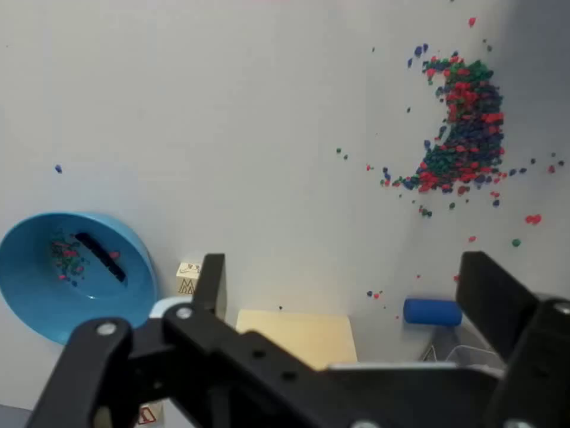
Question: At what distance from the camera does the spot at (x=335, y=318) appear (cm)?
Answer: 54.3 cm

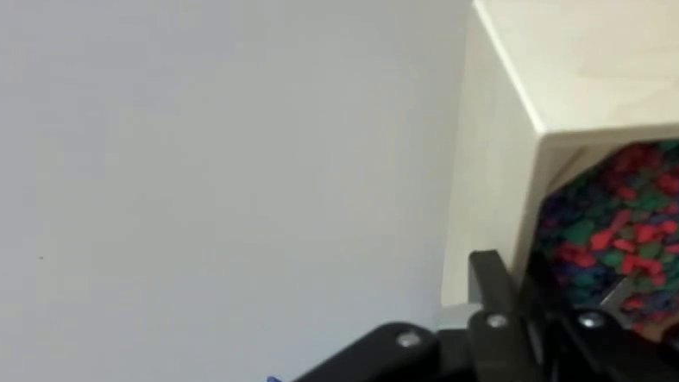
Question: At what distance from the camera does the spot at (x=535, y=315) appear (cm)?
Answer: 13.7 cm

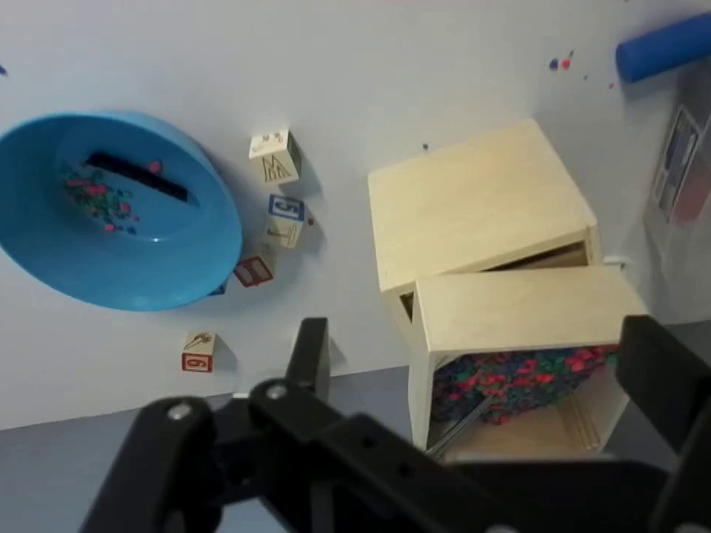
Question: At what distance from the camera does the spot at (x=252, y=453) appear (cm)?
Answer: 11.4 cm

